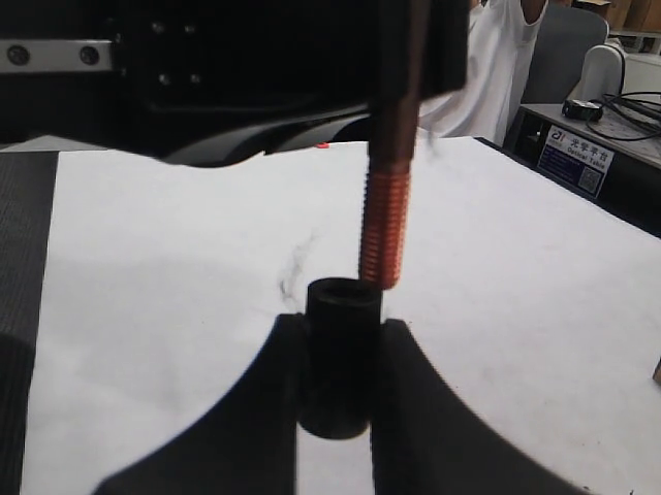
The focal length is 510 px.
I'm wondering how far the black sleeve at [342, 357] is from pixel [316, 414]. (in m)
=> 0.015 metres
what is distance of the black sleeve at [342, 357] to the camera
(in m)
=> 0.106 metres
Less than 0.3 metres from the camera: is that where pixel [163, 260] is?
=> no
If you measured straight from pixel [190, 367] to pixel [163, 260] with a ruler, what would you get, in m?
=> 0.131 metres
